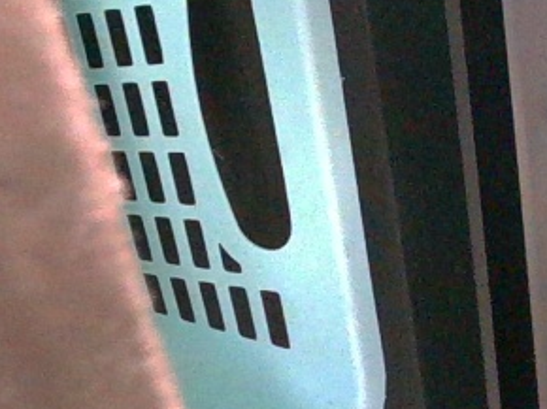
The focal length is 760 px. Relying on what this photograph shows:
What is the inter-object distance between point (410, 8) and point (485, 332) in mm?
303

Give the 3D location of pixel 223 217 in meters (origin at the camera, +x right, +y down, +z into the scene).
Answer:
(-0.021, 0.005, 0.312)

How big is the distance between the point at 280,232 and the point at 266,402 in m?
0.07

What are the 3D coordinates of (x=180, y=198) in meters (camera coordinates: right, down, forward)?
(-0.041, -0.003, 0.328)

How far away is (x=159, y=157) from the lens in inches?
12.98

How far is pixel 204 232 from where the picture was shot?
1.051 feet

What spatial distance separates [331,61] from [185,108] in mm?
80

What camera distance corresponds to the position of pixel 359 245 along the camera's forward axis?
11.00 inches

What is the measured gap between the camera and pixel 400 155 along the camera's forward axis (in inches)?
25.89

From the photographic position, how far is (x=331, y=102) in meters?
0.26

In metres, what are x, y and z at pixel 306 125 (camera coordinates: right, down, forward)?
(0.011, -0.027, 0.258)

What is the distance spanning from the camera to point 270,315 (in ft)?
1.00

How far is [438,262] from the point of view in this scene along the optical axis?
685 millimetres

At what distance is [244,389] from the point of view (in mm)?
327

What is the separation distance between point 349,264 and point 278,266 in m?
0.03

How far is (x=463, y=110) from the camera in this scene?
24.59 inches
